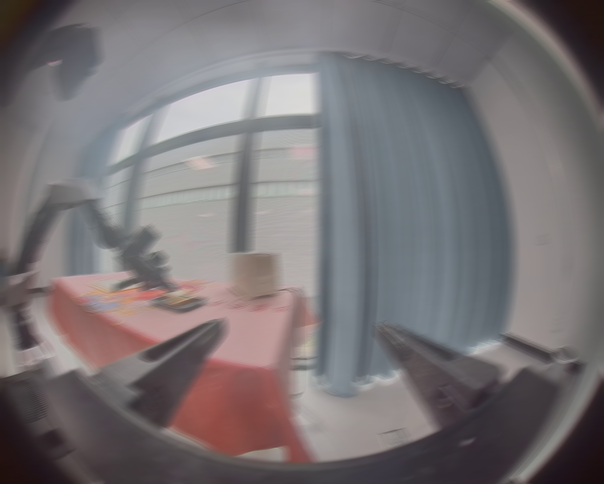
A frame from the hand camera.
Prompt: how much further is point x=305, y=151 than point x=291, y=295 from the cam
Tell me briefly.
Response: Close to 549 millimeters.

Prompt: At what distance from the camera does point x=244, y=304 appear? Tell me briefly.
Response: Roughly 492 millimeters from the viewpoint.

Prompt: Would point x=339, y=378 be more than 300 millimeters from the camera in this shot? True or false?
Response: True.

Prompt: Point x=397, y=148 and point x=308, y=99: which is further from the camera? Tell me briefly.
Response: I think point x=308, y=99.

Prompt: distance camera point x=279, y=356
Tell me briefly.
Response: 245 millimeters from the camera.

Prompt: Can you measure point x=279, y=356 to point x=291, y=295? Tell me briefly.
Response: About 363 millimeters, straight-line.

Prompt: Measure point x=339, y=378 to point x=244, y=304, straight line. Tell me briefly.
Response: Looks like 843 millimeters.

